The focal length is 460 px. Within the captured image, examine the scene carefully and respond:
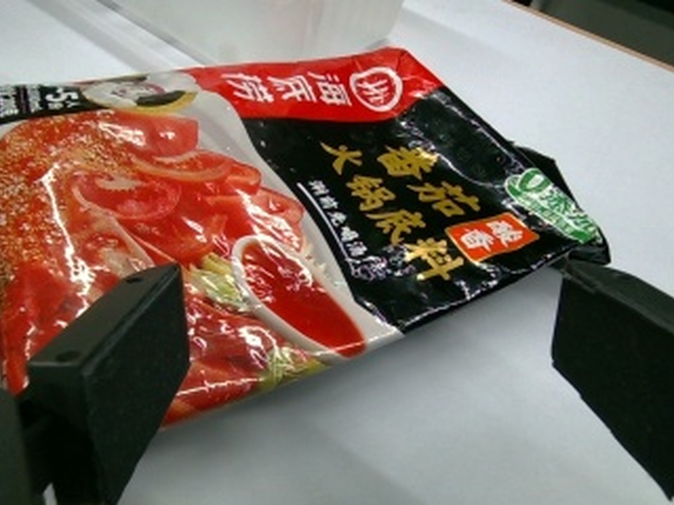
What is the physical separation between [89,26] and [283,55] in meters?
0.127

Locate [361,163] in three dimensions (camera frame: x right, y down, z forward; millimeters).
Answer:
(10, -36, 183)

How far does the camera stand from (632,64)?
353mm

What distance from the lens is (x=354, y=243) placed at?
0.503 feet

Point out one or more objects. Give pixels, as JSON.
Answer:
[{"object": "clear tray", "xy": [274, 22]}]

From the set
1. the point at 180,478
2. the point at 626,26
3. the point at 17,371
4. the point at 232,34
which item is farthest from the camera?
the point at 626,26

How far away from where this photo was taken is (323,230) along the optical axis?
0.506 ft

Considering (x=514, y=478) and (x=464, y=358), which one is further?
(x=464, y=358)

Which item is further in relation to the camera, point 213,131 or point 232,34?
point 232,34

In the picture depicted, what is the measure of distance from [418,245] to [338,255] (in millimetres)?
28

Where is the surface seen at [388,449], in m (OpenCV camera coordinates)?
(0.015, 0.059, 0.137)

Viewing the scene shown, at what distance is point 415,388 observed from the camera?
151 millimetres

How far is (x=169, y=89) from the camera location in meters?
0.166

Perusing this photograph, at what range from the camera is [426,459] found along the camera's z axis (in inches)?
5.37

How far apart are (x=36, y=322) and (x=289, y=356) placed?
60 millimetres

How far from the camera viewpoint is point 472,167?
18.8 centimetres

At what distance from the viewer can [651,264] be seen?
21.1 cm

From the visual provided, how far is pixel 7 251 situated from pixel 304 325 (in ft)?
0.258
